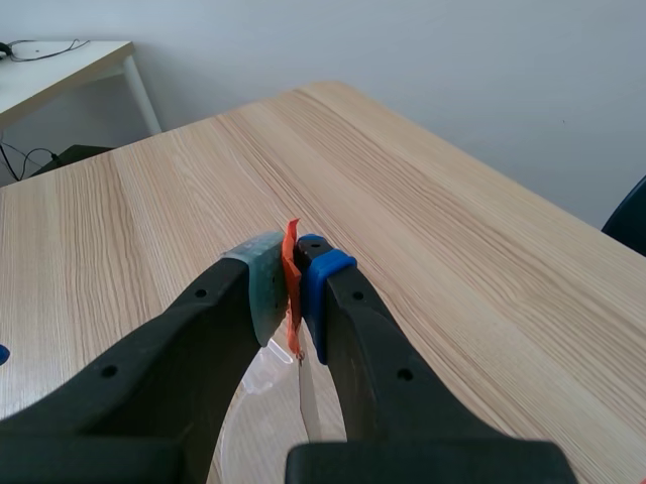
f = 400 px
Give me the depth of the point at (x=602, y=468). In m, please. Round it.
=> Somewhere near 0.24 m.
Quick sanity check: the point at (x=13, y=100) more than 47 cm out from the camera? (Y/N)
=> Y.
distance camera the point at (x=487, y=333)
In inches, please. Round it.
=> Maybe 13 in.
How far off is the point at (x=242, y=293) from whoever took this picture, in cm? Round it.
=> Approximately 10 cm.
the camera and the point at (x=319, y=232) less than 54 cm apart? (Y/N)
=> Y.
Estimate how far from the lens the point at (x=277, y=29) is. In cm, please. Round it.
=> 89 cm, roughly.
